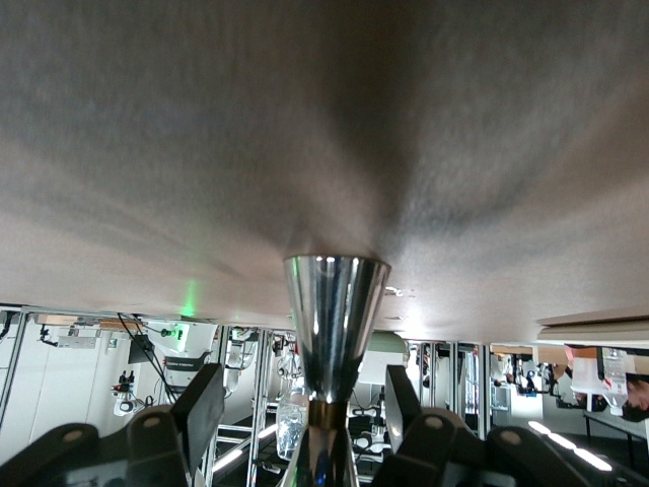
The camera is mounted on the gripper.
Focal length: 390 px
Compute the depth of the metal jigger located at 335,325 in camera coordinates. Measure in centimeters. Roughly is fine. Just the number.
13
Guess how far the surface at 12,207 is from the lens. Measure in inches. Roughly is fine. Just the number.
4
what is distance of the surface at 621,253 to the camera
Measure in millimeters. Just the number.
104
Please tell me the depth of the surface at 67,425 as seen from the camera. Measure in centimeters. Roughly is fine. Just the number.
11
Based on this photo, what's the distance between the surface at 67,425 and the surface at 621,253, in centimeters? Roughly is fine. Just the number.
16
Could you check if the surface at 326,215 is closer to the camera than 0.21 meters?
Yes.
